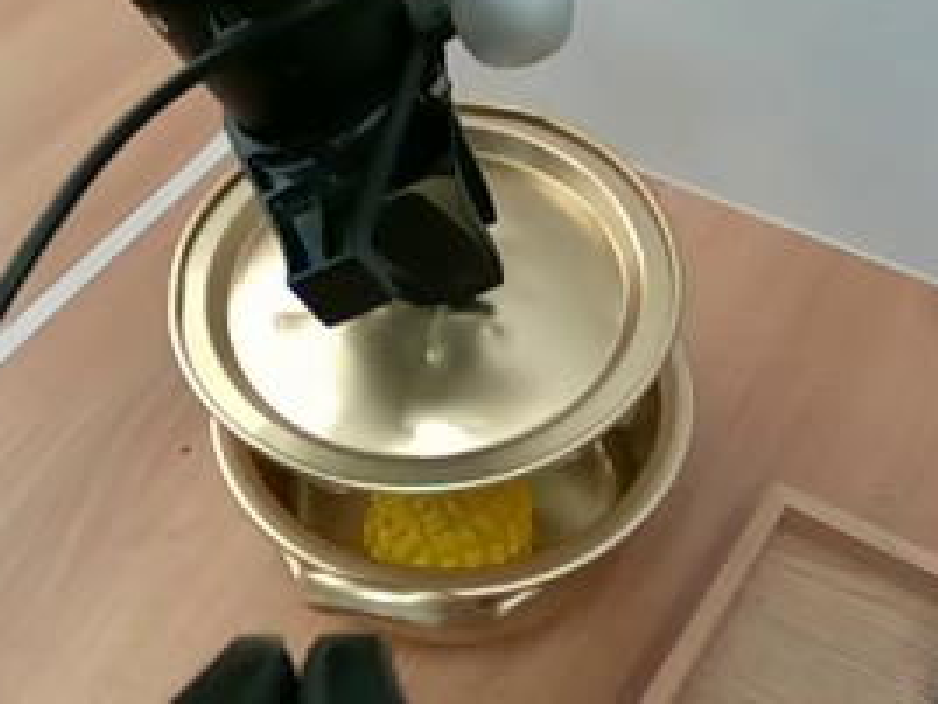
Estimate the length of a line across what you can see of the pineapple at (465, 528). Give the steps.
True size ≈ 5.7 cm
Edges: (361, 538), (532, 522)
Size in pixels = √((532 − 361)² + (538 − 522)²) = 172 px
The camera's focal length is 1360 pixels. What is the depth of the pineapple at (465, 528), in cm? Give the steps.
Depth = focal length × true size / size in pixels = 1360 × 5.7 / 172 = 45.1 cm
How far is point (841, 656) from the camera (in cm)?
46.3
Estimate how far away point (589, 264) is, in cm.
46.6
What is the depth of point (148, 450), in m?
0.546
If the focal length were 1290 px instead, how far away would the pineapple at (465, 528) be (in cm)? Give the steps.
Depth = focal length × true size / size in pixels = 1290 × 5.7 / 172 = 42.8 cm
